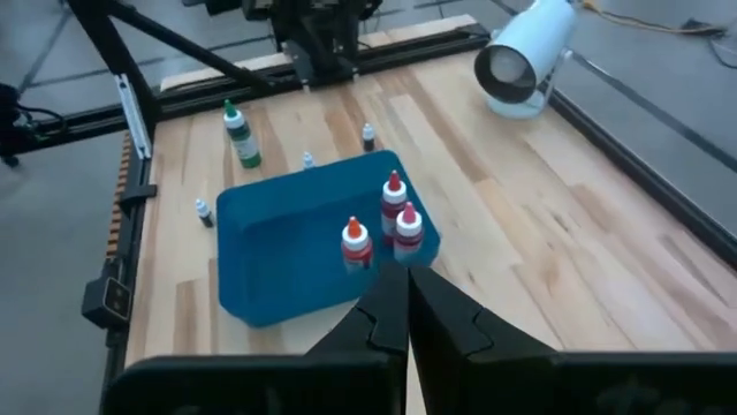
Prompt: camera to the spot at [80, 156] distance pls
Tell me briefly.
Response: Around 209.2 centimeters.

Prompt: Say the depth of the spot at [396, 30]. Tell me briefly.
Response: Maybe 92.2 centimeters.

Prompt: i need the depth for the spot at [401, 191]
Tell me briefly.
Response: 44.0 centimeters.

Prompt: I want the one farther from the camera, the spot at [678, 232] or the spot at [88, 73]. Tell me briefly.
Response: My answer is the spot at [88, 73].

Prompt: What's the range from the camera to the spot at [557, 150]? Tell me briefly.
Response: Depth: 61.0 centimeters.

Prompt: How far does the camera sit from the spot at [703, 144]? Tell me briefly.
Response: Roughly 183.6 centimeters.

